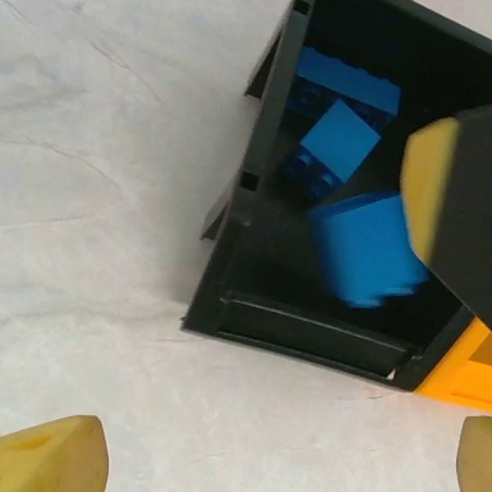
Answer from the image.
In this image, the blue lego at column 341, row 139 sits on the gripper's right.
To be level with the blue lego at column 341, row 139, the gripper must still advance two hundred five millimetres.
